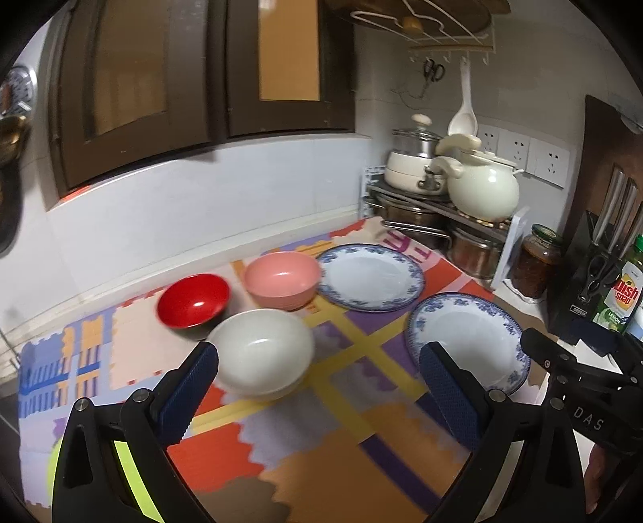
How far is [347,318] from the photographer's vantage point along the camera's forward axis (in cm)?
38.2

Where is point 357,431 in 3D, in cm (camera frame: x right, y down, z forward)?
(4.2, 17.3, 23.0)

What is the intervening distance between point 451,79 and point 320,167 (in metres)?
0.391

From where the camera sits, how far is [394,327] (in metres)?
0.362

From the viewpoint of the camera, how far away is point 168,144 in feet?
1.056

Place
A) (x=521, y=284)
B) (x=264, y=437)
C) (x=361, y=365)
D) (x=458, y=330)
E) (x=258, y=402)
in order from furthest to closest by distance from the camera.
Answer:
(x=521, y=284)
(x=458, y=330)
(x=361, y=365)
(x=258, y=402)
(x=264, y=437)

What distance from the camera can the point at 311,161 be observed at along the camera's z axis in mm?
520

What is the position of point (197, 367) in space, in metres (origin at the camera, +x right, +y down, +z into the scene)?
(-0.048, 0.037, 0.085)

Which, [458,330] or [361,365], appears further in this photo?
[458,330]

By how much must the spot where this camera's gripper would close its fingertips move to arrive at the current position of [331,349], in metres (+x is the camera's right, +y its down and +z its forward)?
(0.018, 0.070, 0.203)

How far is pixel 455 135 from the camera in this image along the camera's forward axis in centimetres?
35.2

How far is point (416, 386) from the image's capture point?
0.900ft

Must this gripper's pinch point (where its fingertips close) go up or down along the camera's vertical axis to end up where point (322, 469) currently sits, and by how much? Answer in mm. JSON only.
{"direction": "down", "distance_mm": 164}

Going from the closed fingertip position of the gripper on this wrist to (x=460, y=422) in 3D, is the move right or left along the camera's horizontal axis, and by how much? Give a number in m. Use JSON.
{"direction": "right", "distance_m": 0.049}

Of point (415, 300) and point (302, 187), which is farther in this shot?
point (302, 187)

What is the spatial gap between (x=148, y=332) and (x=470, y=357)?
0.517m

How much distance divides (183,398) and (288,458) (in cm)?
20.0

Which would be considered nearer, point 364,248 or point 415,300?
point 415,300

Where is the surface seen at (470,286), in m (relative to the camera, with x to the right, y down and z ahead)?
(0.309, 0.026, 0.435)

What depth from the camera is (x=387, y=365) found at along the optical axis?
304mm

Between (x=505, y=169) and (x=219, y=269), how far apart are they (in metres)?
0.594

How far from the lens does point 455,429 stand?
6.5cm

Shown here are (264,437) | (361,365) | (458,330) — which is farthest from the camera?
(458,330)

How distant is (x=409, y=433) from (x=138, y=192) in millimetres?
549

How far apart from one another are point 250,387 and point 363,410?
0.458 feet

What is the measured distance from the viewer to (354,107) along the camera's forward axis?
57.4 centimetres

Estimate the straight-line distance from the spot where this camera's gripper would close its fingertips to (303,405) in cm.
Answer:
17.7
